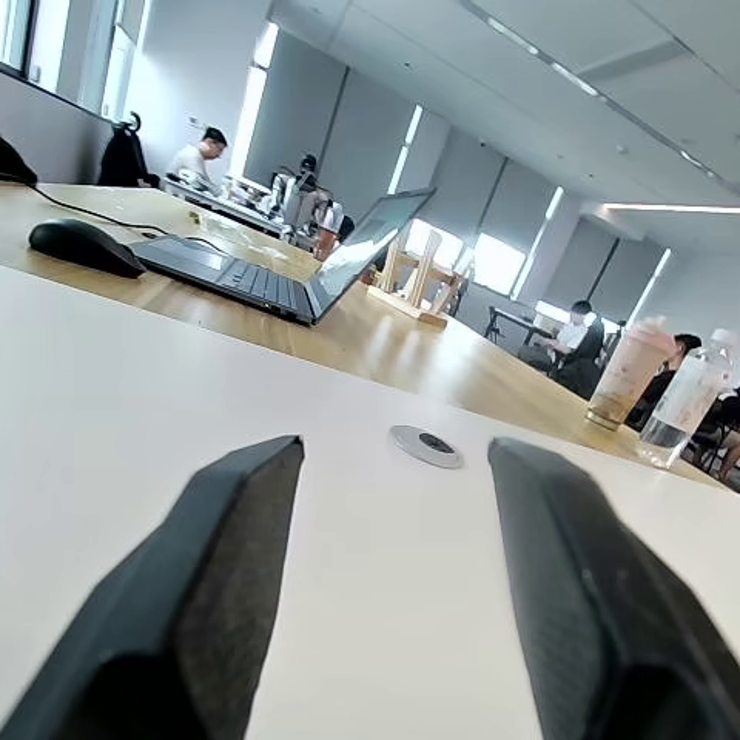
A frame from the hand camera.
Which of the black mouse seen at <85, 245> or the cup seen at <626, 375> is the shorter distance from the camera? the black mouse
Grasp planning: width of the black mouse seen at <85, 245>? 3.8 centimetres
